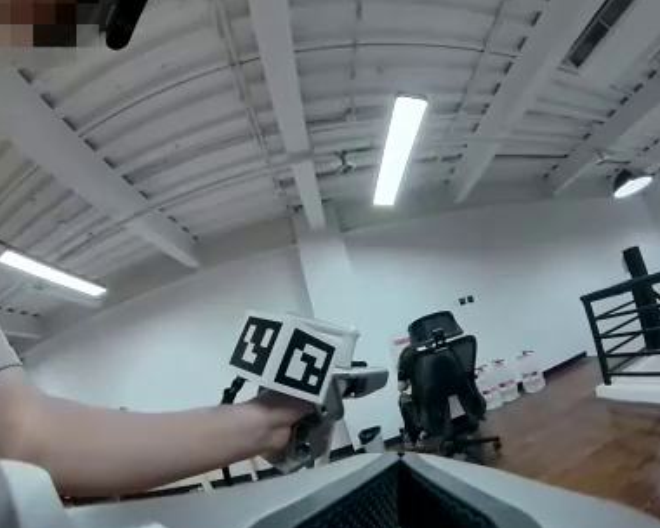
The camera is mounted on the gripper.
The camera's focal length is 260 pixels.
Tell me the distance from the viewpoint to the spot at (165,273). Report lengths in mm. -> around 3414 mm
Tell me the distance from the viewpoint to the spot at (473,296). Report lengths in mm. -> around 2985 mm
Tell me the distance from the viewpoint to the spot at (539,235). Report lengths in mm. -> around 3159 mm
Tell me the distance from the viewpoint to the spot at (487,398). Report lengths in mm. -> around 2345 mm
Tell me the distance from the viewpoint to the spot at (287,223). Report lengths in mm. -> around 3479 mm
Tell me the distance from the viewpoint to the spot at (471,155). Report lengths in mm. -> around 2690 mm
